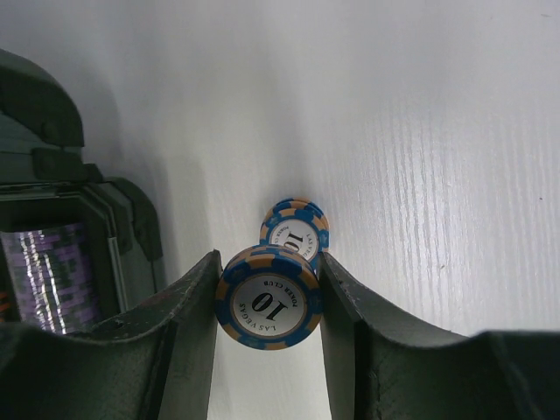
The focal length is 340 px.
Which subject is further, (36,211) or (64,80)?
(64,80)

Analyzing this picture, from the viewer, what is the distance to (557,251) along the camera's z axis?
0.190 m

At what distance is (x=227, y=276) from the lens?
121 mm

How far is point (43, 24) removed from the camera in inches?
7.83

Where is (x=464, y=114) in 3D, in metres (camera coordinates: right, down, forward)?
(0.098, -0.052, 0.181)

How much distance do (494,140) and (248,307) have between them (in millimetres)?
157

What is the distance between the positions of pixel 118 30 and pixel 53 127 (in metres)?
0.095

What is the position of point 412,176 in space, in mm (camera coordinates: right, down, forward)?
(74, -20, 191)

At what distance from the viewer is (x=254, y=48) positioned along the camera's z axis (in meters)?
0.187

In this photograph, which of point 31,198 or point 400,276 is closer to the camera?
point 31,198

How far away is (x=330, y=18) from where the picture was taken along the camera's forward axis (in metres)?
0.179

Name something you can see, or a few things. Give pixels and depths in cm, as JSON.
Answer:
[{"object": "table", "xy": [455, 131], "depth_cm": 18.3}]

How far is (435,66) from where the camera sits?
0.177 m

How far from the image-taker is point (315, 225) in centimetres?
19.2

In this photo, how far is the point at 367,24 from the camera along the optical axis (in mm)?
177

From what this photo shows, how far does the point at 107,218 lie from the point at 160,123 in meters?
0.068

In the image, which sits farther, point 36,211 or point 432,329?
point 36,211

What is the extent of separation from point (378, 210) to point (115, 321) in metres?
0.155
